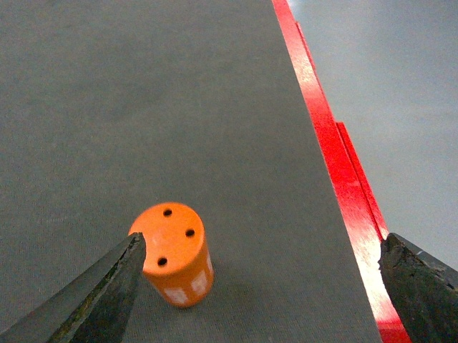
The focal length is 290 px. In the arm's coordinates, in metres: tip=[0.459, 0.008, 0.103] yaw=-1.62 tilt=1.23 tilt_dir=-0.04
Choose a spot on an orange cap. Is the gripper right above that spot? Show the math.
Orange cap: at (173, 253)
Where the gripper would land: (250, 332)
Offset right in the picture ~ -0.045 m
Offset up in the picture ~ 0.023 m
Picture right, in the arm's axes = (cos(yaw), sin(yaw)) = (cos(-1.62), sin(-1.62)) = (-0.049, -0.999)
Picture up, in the arm's axes = (-sin(yaw), cos(yaw)) = (0.999, -0.049)
Move = offset right * picture right + offset up * picture up = -0.045 * (-0.049, -0.999) + 0.023 * (0.999, -0.049) = (0.025, 0.044) m
Goal = tip + move = (0.459, 0.008) + (0.025, 0.044) = (0.484, 0.052) m
Distance to move = sqrt(0.025**2 + 0.044**2) = 0.051 m
Lined up (within 0.02 m)? 0.051 >= 0.02, so no
